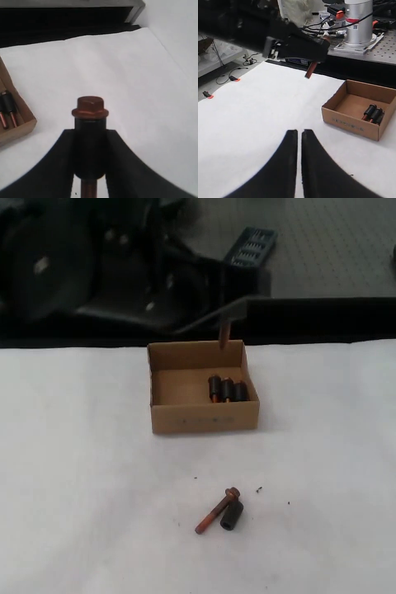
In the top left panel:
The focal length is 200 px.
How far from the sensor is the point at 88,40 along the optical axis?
1.761 ft

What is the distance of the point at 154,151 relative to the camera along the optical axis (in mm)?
467

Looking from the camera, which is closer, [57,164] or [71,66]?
[57,164]

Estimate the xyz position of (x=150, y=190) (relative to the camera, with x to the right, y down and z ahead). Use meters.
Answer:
(0.015, 0.027, 0.064)

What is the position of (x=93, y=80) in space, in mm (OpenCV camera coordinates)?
(-13, -43, 477)

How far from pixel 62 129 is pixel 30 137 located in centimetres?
6.2

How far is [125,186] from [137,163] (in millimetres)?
17

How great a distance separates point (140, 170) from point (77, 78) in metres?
0.40

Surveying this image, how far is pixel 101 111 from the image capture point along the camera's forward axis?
0.347 ft

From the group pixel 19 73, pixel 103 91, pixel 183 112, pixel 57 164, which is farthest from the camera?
pixel 183 112

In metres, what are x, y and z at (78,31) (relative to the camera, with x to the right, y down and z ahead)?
(-0.056, -0.187, 0.552)

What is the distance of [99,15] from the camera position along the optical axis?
0.59 m

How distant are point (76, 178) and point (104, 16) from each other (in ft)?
1.51

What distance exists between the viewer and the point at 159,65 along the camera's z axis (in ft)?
2.02

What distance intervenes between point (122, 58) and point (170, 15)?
0.22 meters

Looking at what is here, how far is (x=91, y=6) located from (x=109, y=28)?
10.6 cm

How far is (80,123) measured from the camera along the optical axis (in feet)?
0.34

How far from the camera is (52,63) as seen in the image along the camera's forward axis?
45.0cm

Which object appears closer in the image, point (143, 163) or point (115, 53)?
point (143, 163)

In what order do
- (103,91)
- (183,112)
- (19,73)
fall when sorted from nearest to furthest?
(19,73), (103,91), (183,112)

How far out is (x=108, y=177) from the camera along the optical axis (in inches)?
4.07

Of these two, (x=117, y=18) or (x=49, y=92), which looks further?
(x=117, y=18)

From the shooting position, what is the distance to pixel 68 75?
454mm
